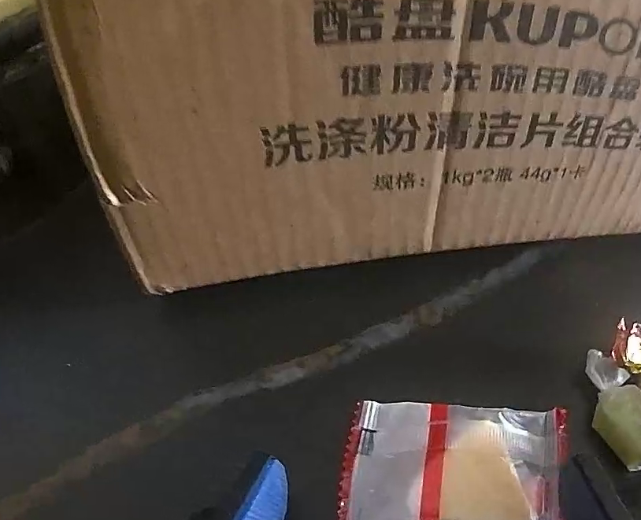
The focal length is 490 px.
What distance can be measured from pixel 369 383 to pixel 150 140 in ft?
0.32

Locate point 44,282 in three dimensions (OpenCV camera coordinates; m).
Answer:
(-0.123, 0.005, 0.189)

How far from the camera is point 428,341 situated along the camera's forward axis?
0.15m

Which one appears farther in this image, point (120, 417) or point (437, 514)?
point (120, 417)

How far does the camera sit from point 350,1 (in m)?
0.10

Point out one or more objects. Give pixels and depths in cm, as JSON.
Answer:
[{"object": "dark worktop", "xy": [192, 353], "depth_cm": 15.8}]

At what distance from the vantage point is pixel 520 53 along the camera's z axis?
0.370 feet

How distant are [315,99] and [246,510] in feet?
0.32

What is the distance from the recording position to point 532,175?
0.475 ft

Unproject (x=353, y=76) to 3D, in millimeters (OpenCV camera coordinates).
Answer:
(6, -47, 117)

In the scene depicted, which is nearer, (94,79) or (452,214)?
(94,79)

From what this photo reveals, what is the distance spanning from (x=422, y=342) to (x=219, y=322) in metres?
0.07

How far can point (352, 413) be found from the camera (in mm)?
138

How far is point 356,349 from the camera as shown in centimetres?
15.3

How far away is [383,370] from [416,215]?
0.168ft

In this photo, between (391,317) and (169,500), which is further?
(391,317)

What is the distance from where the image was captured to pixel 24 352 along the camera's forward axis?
0.17m

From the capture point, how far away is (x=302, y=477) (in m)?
0.13
